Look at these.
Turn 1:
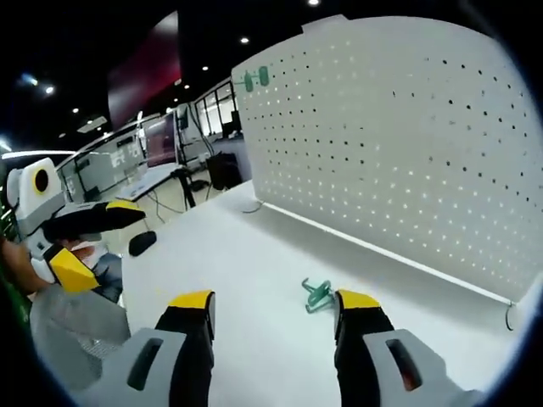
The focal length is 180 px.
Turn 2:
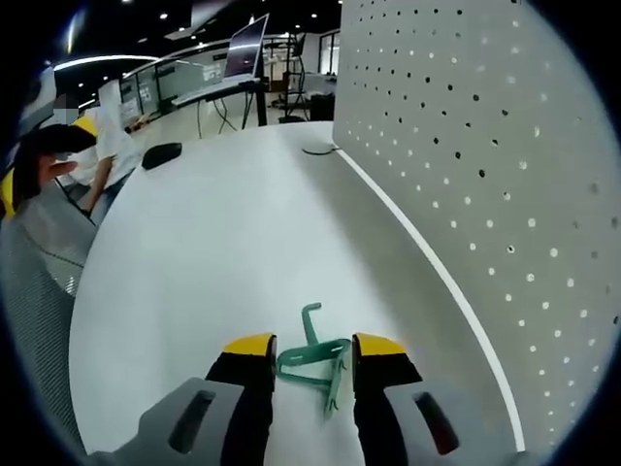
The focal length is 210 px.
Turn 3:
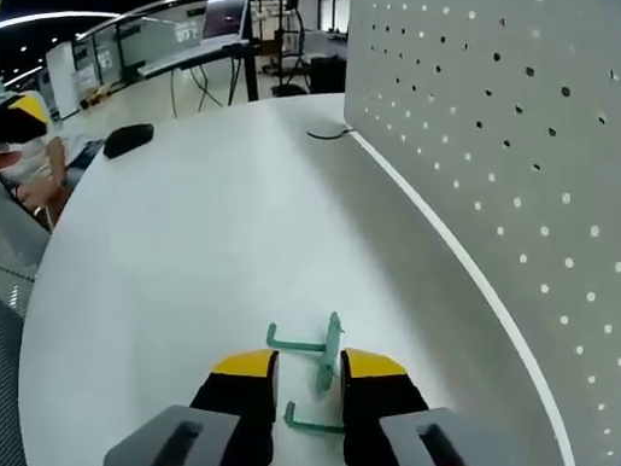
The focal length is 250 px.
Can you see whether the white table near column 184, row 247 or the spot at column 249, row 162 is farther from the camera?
the spot at column 249, row 162

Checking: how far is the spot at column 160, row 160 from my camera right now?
29.3 centimetres

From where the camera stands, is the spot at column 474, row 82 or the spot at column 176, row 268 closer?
the spot at column 474, row 82

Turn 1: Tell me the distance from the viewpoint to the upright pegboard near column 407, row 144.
16.8 centimetres

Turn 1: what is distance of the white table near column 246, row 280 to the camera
27.4 centimetres

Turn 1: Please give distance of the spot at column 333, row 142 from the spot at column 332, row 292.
22.2 centimetres

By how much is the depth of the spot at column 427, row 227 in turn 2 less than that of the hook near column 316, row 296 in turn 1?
3.9 centimetres

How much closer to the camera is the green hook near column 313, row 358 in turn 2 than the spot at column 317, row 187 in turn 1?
20.8 centimetres

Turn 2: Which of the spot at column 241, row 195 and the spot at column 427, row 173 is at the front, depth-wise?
the spot at column 427, row 173

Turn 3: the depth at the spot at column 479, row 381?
11.5 centimetres

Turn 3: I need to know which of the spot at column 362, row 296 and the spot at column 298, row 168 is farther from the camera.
the spot at column 298, row 168

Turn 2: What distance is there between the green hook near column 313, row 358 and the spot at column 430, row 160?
18.1 centimetres

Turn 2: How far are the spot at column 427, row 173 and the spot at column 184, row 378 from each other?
25.7 centimetres

